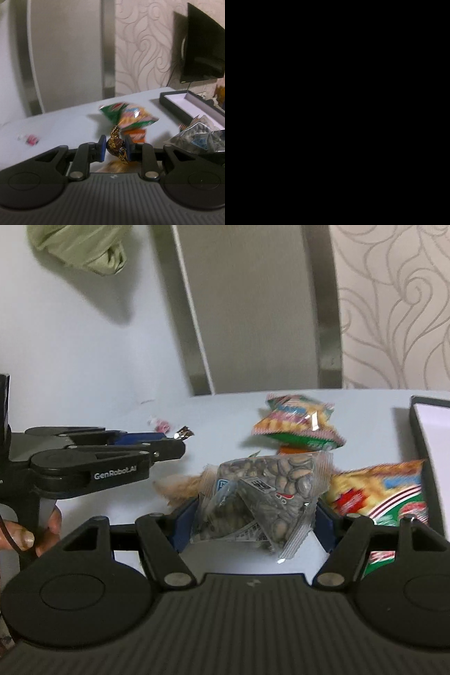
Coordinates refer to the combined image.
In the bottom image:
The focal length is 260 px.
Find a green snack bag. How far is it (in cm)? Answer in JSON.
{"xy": [297, 420], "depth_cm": 31.9}
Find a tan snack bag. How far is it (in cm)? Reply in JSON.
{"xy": [182, 485], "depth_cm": 27.6}
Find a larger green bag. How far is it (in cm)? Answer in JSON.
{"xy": [383, 494], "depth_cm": 18.2}
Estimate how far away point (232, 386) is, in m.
0.65
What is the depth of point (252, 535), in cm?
12.5
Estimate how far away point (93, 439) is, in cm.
20.3
